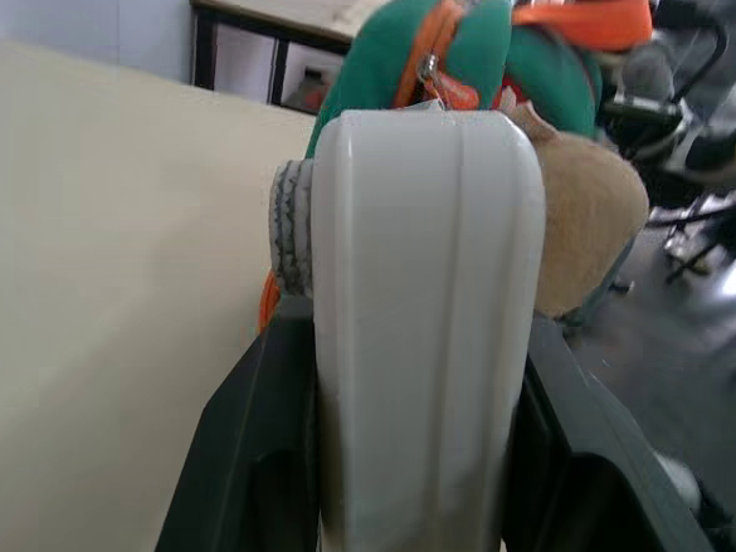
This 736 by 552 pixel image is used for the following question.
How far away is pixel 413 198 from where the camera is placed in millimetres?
59

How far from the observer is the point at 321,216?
0.061 meters

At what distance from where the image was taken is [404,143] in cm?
6.0

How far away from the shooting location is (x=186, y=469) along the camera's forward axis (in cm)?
5.6

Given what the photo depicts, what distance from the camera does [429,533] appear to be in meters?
0.066

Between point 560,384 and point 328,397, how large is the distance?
0.096 ft

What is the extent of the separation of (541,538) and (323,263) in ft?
0.139

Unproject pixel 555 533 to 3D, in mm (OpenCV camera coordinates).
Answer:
(22, 31, 59)

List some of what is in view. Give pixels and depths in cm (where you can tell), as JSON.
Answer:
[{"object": "white box", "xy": [424, 317], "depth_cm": 6.0}, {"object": "backpack", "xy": [386, 54]}]

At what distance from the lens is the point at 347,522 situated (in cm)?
6.5

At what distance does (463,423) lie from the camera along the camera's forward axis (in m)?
0.062

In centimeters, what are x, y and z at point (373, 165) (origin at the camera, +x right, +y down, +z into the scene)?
(0.1, -1.3, 5.9)

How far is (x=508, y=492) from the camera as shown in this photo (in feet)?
0.219

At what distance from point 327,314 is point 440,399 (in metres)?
0.017

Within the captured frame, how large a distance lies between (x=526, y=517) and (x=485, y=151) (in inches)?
1.80
